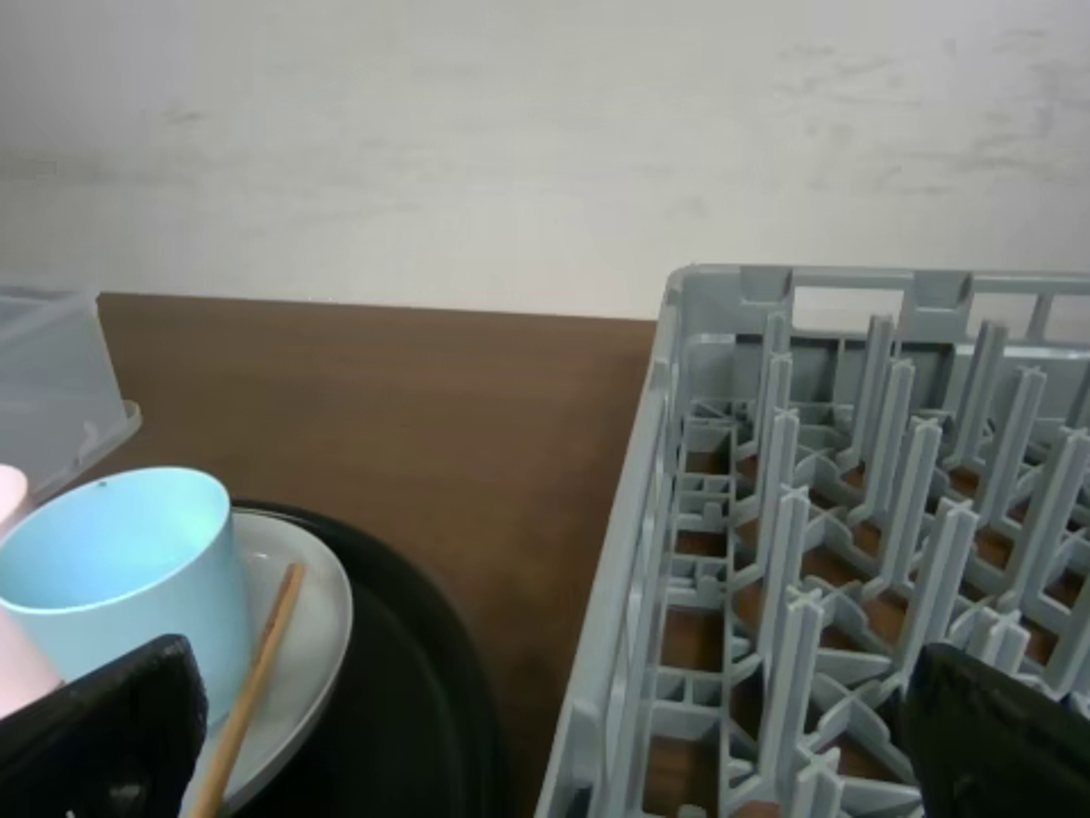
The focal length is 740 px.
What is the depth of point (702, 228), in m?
0.579
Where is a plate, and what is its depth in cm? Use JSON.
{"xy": [275, 544], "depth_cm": 36.1}
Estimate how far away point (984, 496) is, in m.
0.358
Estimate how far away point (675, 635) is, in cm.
31.6
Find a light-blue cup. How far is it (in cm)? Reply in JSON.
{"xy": [114, 566], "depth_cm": 27.9}
